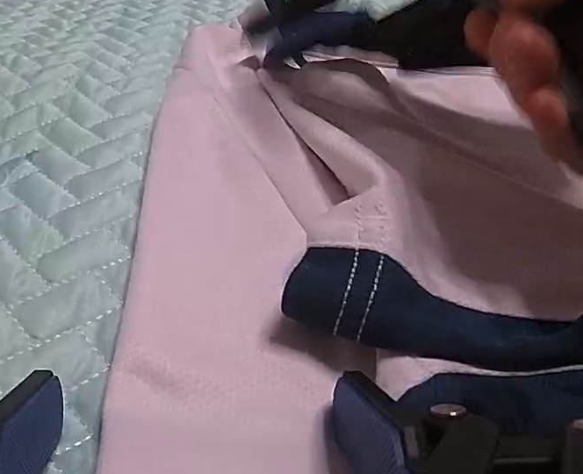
1. Judging from the image, how far is the spot at (302, 341) from the spot at (321, 196)?
A. 7.1 cm
B. 3.6 cm
A
2. Which of the spot at (302, 341) and the spot at (363, 150) is at the greater distance from the camera?
A. the spot at (363, 150)
B. the spot at (302, 341)
A
3. Which object lies further away from the lens, the spot at (407, 360) or the spot at (11, 429)?
A. the spot at (11, 429)
B. the spot at (407, 360)
B
4. How do the spot at (305, 96) and the spot at (9, 222) compare, which is closer to the camera?
A. the spot at (9, 222)
B. the spot at (305, 96)
A
5. Give me the range from the camera to the spot at (321, 196).
A. 11.0 cm
B. 23.0 cm
B
